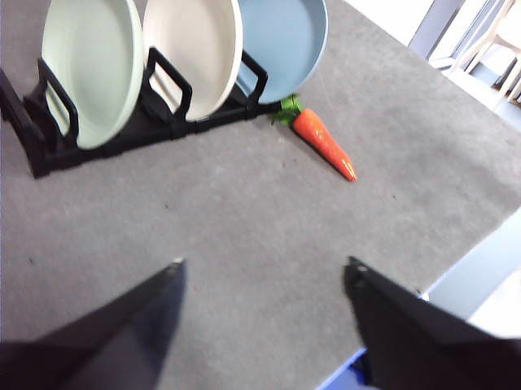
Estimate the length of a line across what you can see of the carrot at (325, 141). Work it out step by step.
Real size ≈ 15.6 cm
Opposite edges: (281, 104), (353, 164)
Apparent size = √((353 - 281)² + (164 - 104)²) = 94 px
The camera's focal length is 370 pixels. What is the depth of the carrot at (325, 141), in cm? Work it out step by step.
Distance = focal length × real size / apparent size = 370 × 15.6 / 94 = 61.4 cm
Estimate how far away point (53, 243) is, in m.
0.377
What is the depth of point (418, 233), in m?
0.545
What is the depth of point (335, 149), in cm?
58.5
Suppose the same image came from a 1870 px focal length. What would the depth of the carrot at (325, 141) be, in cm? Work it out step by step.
Distance = focal length × real size / apparent size = 1870 × 15.6 / 94 = 310.3 cm
